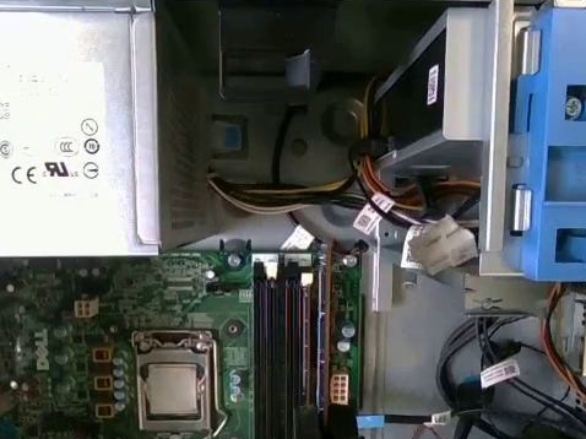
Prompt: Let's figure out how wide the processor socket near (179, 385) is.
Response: 5.2 cm or so.

